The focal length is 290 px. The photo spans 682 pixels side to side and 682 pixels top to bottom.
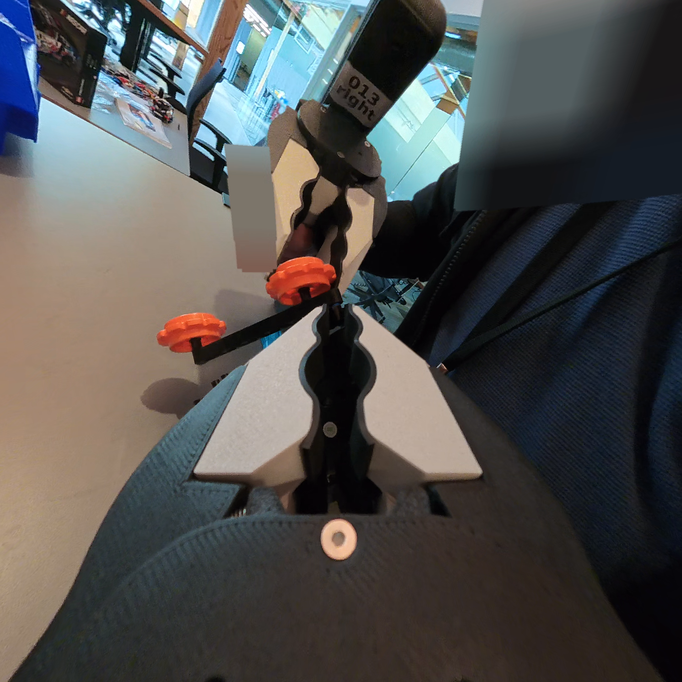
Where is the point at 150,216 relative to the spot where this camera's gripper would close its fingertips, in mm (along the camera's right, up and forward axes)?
(-222, 129, 180)

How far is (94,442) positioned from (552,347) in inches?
11.48

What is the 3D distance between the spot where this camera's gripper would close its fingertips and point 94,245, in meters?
0.248

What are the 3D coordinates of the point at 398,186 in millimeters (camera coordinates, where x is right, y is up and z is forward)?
(806, 2161, 3998)

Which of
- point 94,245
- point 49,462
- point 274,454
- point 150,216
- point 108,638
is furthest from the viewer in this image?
point 150,216

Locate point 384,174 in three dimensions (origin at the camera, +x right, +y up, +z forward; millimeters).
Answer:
(614, 2343, 4037)

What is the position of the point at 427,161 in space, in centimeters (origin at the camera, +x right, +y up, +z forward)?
(116.4, 241.2, 385.2)

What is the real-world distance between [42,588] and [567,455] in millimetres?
270

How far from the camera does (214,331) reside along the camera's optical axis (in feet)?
0.553

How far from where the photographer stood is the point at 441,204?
35.6cm

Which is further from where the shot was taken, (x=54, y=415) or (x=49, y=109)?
(x=49, y=109)

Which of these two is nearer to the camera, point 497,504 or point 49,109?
point 497,504

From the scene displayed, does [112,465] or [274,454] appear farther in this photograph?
[112,465]

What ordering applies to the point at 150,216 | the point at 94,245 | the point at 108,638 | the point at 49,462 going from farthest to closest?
the point at 150,216 > the point at 94,245 > the point at 49,462 > the point at 108,638

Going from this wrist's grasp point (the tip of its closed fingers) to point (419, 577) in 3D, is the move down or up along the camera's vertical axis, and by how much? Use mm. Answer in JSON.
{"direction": "down", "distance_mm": 53}

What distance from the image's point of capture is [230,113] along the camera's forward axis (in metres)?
4.124

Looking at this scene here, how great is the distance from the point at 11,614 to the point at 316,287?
0.180 m

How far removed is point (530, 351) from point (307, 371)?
0.609 feet

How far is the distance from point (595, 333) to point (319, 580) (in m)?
0.222

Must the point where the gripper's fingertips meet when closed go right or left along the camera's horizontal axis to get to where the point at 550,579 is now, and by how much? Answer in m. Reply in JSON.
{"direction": "right", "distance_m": 0.034}

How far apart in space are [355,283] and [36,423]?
3.685m

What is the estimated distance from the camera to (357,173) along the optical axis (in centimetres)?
21.0

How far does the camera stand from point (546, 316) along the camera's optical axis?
20.6cm

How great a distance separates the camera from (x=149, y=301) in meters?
0.248

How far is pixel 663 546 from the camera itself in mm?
146

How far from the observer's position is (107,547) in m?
0.052

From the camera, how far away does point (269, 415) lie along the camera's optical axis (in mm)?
78
